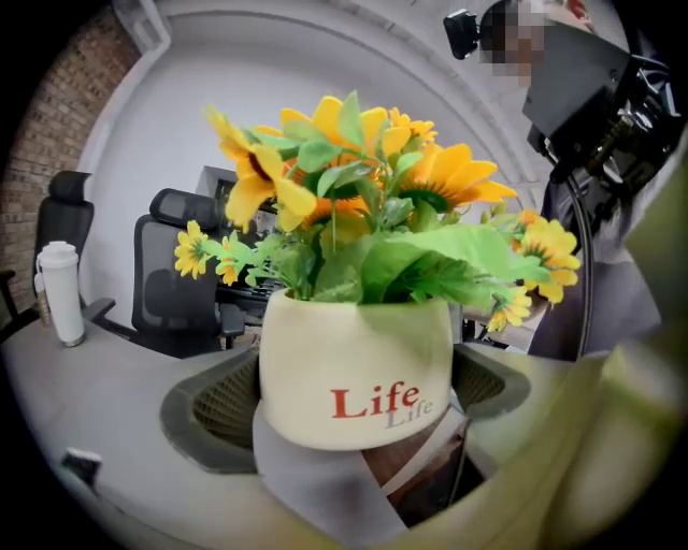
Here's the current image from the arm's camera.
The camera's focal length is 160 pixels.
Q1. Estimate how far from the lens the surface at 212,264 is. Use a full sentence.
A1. Measured from the camera, the surface at 212,264 is 63.9 centimeters away.

